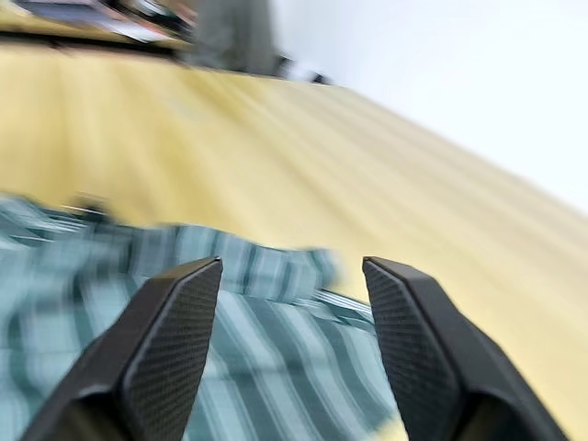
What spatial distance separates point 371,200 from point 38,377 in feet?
1.321

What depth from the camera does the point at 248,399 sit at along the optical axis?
178 mm

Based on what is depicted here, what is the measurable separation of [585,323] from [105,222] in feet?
1.728

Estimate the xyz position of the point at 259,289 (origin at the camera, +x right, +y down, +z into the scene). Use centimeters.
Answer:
(-3.0, 4.5, 24.0)

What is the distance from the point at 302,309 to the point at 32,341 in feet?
0.608

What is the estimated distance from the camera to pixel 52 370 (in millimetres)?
168

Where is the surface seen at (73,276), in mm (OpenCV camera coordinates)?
(-165, 28, 210)

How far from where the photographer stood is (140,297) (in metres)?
0.068

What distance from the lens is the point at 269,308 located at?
9.12 inches

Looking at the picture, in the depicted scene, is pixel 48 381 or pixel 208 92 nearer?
pixel 48 381

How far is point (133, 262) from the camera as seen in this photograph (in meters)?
0.230

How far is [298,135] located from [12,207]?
45.2 cm

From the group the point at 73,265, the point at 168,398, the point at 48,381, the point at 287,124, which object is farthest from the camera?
the point at 287,124

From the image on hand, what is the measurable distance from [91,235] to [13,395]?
120 mm

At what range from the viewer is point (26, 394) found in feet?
0.517

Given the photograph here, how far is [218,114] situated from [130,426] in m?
0.588

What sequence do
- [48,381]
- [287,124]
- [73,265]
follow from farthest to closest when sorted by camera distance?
1. [287,124]
2. [73,265]
3. [48,381]

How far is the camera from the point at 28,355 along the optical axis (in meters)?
0.171

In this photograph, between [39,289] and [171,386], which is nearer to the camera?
[171,386]

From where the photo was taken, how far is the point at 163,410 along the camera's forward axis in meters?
0.062

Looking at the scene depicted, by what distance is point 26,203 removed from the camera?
24.8 centimetres

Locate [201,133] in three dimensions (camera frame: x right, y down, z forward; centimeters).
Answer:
(-15.6, -17.7, 47.3)

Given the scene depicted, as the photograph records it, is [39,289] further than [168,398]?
Yes
